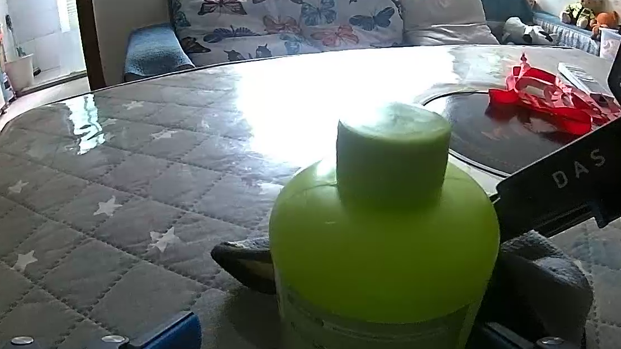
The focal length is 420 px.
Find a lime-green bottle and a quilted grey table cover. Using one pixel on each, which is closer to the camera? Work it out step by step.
Lime-green bottle: at (385, 239), depth: about 10.3 cm
Quilted grey table cover: at (86, 223), depth: about 25.9 cm
Compare the depths: 10.3 < 25.9
Closer to the camera: lime-green bottle
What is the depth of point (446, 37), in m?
1.884
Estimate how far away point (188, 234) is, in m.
0.250
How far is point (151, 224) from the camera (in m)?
0.259
